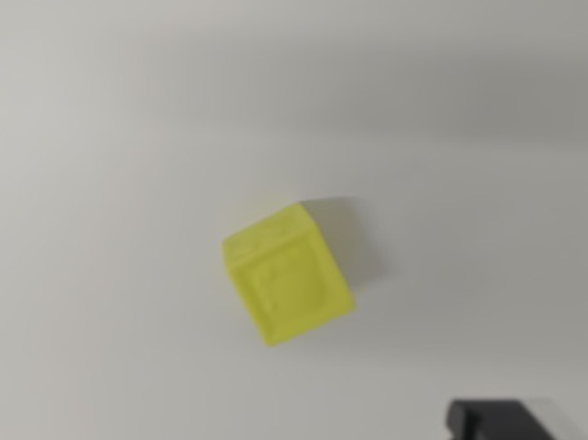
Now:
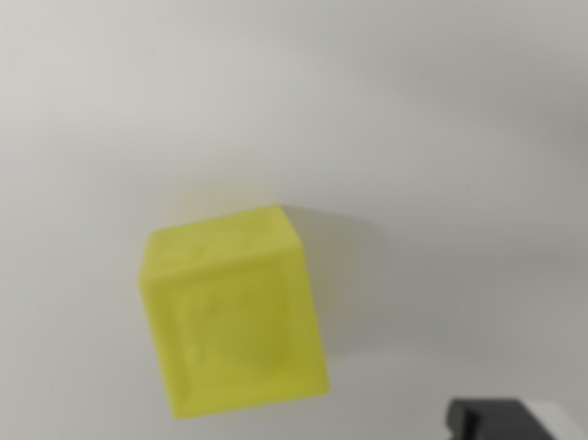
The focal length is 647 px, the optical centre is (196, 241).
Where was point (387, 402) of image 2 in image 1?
[405, 311]
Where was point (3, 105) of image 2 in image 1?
[115, 187]
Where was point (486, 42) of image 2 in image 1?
[401, 70]
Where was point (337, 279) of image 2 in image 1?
[349, 240]
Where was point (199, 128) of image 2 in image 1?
[236, 169]
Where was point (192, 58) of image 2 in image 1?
[222, 128]
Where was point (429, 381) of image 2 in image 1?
[429, 291]
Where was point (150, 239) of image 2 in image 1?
[224, 245]
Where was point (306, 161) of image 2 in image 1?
[309, 171]
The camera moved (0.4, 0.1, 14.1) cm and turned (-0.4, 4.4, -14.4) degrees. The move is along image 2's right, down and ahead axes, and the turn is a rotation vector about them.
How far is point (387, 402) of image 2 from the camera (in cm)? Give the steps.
Same point in image 1: (405, 311)
Lens distortion: small
Without the rotation = (405, 311) rotated by (0.4, -4.4, 14.4) degrees = (329, 348)
Disparity in x = 329 - 387 = -58 px
Pixels from centre = 329 - 196 = 133 px
Depth = (focal length × move right - pixels from centre × move ahead) / disparity = (647 × 0.4 - 133 × 14.1) / (-58) = (258.8 - 1875.3) / (-58) = -1616.5 / (-58) = 27.9 cm
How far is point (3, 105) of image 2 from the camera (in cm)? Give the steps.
Same point in image 1: (115, 187)
Lens distortion: small
Without the rotation = (115, 187) rotated by (0.4, -4.4, 14.4) degrees = (81, 157)
Disparity in x = 81 - 3 = 78 px
Pixels from centre = 81 - 196 = -115 px
Depth = (focal length × move right - pixels from centre × move ahead) / disparity = (647 × 0.4 - (-115) × 14.1) / 78 = (258.8 - (-1621.5)) / 78 = 1880.3 / 78 = 24.1 cm
